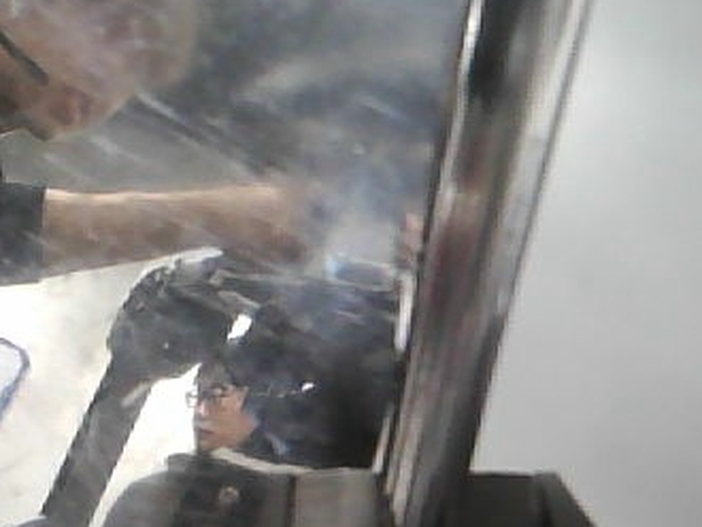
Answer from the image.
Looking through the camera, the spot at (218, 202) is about 20 centimeters away.
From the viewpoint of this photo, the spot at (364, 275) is 19 centimeters away.
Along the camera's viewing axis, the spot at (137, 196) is 20 centimeters out.
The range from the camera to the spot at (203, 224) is 20 centimeters.
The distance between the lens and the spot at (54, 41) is 19 centimeters.
